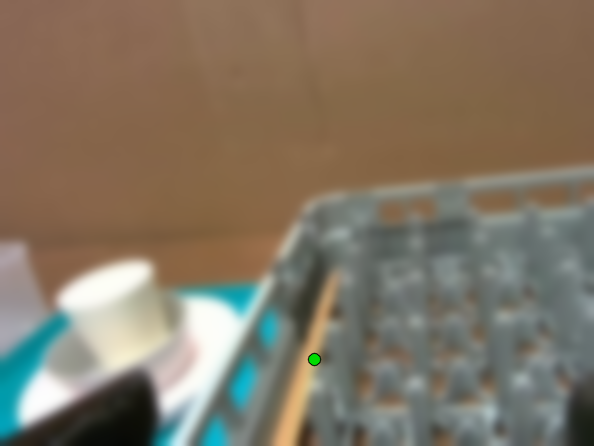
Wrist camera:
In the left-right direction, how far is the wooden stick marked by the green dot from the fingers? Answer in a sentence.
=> The off-center distance of the wooden stick marked by the green dot from the gripper centerline is 1.5in to the left.
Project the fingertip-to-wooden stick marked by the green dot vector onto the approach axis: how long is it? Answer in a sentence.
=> Looking down the gripper's axis, the fingertips are behind the wooden stick marked by the green dot by 8.0in.
